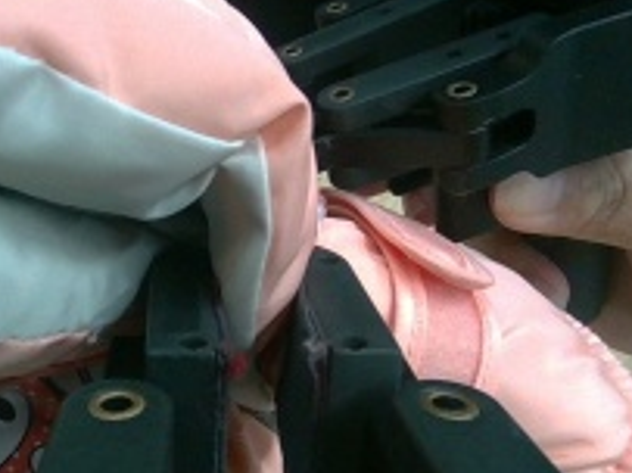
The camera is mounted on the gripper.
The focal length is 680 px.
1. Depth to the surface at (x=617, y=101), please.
148 mm
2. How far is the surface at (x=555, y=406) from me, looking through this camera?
124 mm
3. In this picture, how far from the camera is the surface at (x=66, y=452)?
60 mm
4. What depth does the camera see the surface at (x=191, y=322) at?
82 mm
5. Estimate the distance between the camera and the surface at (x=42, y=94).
66 mm
